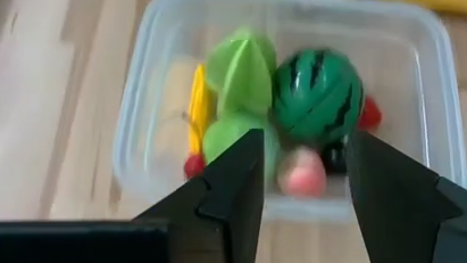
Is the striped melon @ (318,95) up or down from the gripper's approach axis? down
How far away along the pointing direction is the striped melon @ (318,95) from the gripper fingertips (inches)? around 4.2 in
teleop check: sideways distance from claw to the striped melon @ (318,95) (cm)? right by 1.3 cm
